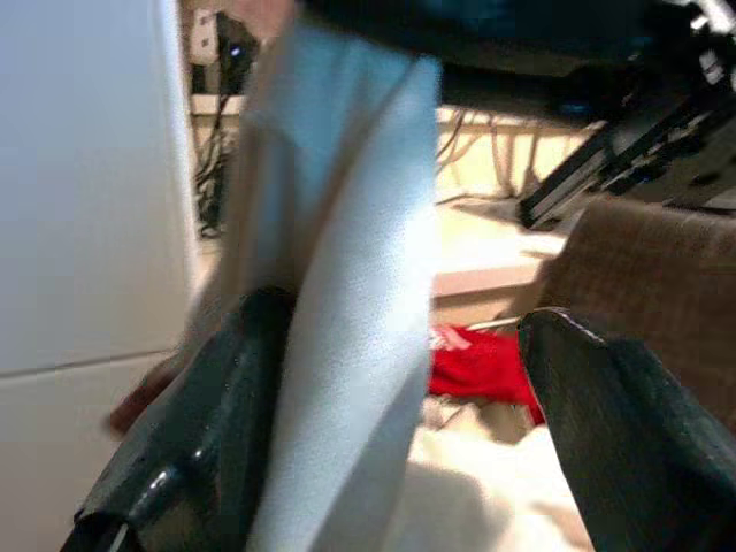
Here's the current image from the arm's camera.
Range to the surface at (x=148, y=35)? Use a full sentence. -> The estimated depth of the surface at (x=148, y=35) from the camera is 22.5 cm.
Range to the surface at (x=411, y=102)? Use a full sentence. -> The estimated depth of the surface at (x=411, y=102) from the camera is 8.2 cm.
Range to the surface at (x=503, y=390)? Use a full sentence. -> The estimated depth of the surface at (x=503, y=390) from the camera is 42.4 cm.
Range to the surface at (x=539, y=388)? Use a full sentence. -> The estimated depth of the surface at (x=539, y=388) from the camera is 9.7 cm.
